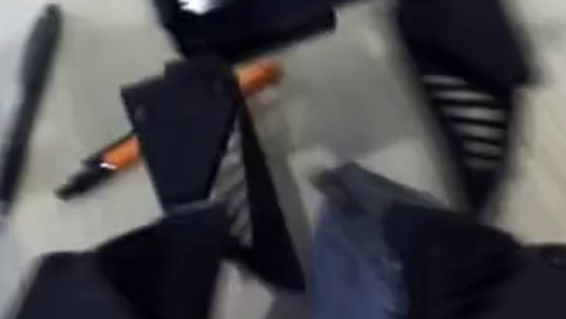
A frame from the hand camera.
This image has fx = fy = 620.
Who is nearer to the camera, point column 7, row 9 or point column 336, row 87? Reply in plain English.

Point column 336, row 87.

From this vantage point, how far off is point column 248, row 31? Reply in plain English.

Maybe 224mm.

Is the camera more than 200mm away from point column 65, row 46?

yes

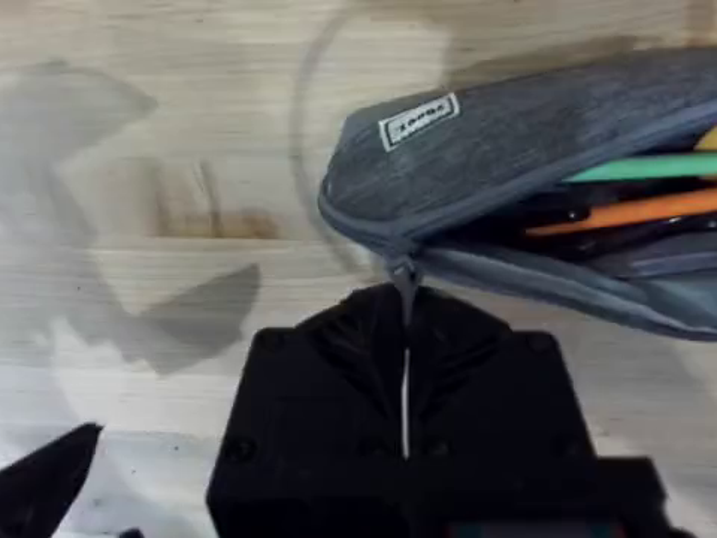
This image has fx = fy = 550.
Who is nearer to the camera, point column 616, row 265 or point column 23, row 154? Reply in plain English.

Point column 616, row 265.

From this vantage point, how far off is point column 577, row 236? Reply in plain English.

Maybe 246mm.

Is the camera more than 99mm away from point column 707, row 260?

yes

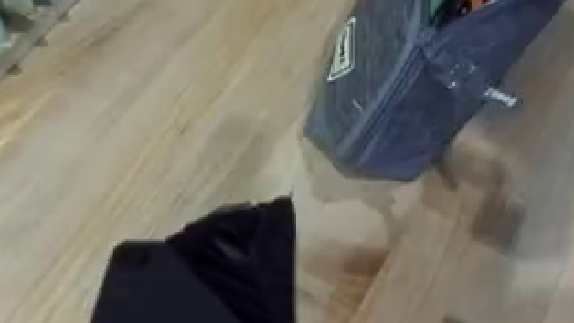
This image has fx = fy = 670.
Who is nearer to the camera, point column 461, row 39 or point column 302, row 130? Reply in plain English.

Point column 461, row 39.

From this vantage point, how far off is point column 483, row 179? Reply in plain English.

Maybe 407mm.

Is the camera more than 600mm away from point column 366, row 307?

no

